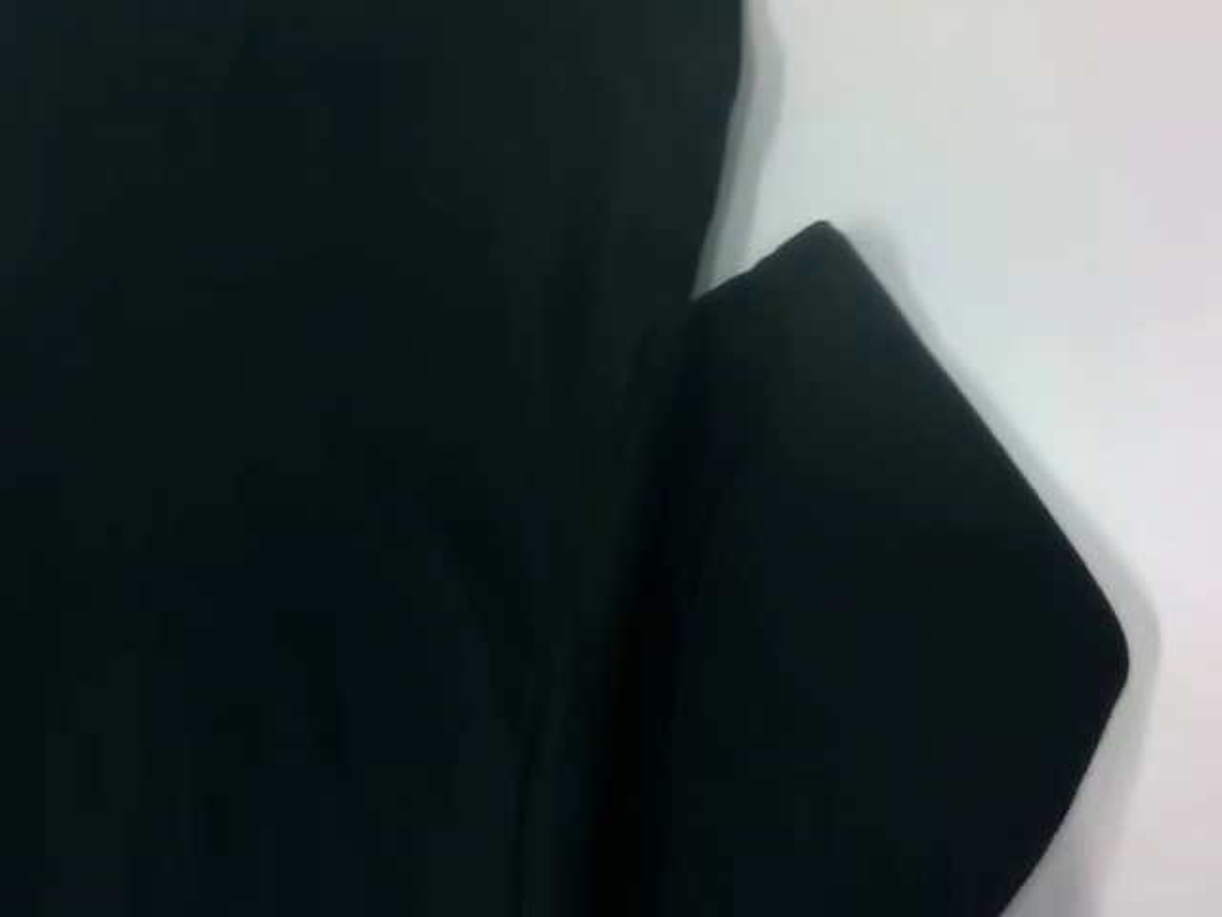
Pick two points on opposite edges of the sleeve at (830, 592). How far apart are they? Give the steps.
Actual size ≈ 9.0 cm
Endpoints: (644, 558), (1126, 647)
Size in pixels = √((1126 − 644)² + (647 − 558)²) = 490 px
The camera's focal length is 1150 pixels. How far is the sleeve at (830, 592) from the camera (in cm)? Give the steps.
Distance from the camera = focal length × actual size / size in pixels = 1150 × 9.0 / 490 = 21.1 cm
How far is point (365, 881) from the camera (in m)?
0.231
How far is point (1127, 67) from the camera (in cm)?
24.3
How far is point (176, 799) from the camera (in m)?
0.252
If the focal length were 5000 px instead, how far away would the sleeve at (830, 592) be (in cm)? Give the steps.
Distance from the camera = focal length × actual size / size in pixels = 5000 × 9.0 / 490 = 91.8 cm
